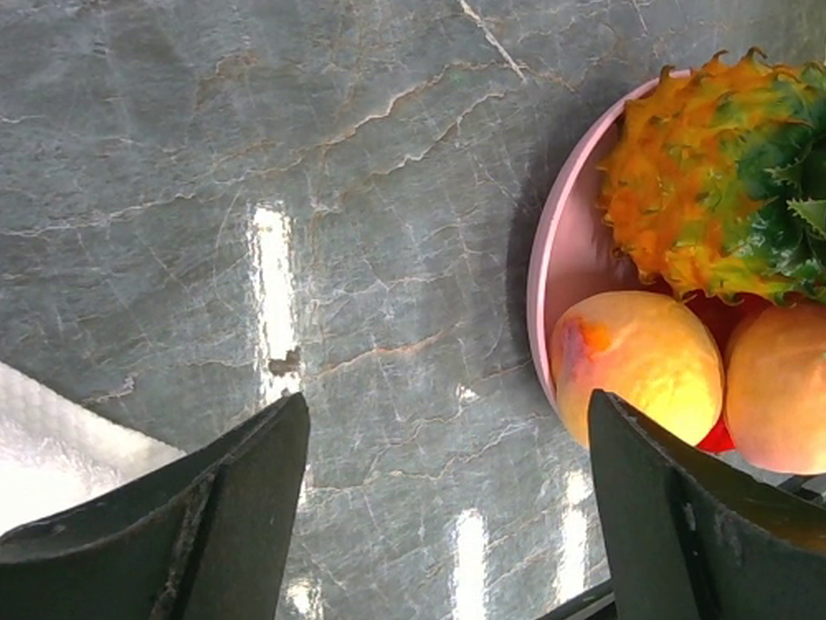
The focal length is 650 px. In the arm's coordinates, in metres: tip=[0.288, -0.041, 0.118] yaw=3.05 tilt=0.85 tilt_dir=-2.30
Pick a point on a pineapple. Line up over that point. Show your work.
Pineapple: pixel (769, 184)
Where the gripper would land: (280, 322)
Error right in the image ≈ 0.140 m
Error up in the image ≈ 0.049 m
Image right, in the arm's axes = (cos(yaw), sin(yaw)) = (cos(3.05), sin(3.05)) = (-0.996, 0.091)
Image up, in the arm's axes = (-sin(yaw), cos(yaw)) = (-0.091, -0.996)
Move = error right × image right + error up × image up = 0.140 × (-0.996, 0.091) + 0.049 × (-0.091, -0.996) = (-0.144, -0.036) m
New position = tip + move = (0.288, -0.041) + (-0.144, -0.036) = (0.144, -0.077) m
Distance to move = √((-0.144)² + (-0.036)²) = 0.148 m
Lined up to begin with (within 0.02 m)? 0.148 ≥ 0.02, so no
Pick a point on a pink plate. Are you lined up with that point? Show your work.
Pink plate: pixel (574, 267)
Where the gripper would land: (280, 322)
Error right in the image ≈ 0.145 m
Error up in the image ≈ 0.009 m
Image right, in the arm's axes = (cos(yaw), sin(yaw)) = (cos(3.05), sin(3.05)) = (-0.996, 0.091)
Image up, in the arm's axes = (-sin(yaw), cos(yaw)) = (-0.091, -0.996)
Move = error right × image right + error up × image up = 0.145 × (-0.996, 0.091) + 0.009 × (-0.091, -0.996) = (-0.145, 0.004) m
New position = tip + move = (0.288, -0.041) + (-0.145, 0.004) = (0.143, -0.037) m
Distance to move = √((-0.145)² + 0.004²) = 0.145 m
Lined up (within 0.02 m)? 0.145 ≥ 0.02, so no
